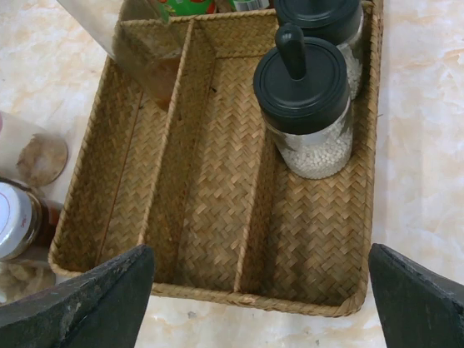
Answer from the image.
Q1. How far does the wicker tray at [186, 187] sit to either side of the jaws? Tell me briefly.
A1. Best guess: 76 millimeters left.

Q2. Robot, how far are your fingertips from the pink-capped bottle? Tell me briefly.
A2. About 325 millimeters.

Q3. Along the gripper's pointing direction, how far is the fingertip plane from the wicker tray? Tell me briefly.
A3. Roughly 152 millimeters.

